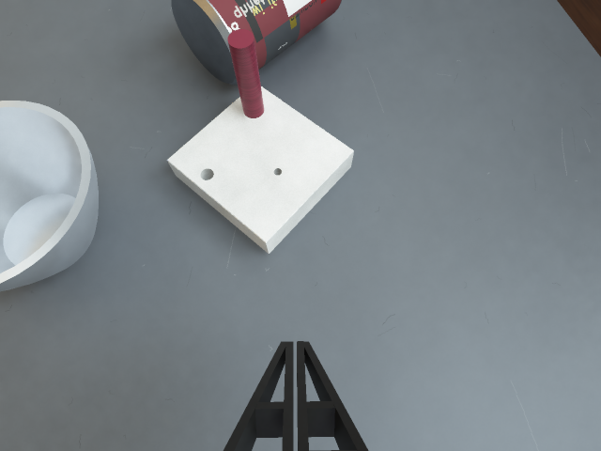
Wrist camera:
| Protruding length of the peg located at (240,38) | 6.0 cm |
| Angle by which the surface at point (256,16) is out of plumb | 36° |
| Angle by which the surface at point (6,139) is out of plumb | 22° |
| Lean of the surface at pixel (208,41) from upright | 0° |
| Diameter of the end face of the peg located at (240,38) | 1.5 cm |
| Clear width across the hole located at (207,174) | 0.9 cm |
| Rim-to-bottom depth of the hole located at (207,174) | 1.2 cm |
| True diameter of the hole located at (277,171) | 0.5 cm |
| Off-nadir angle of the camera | 23° |
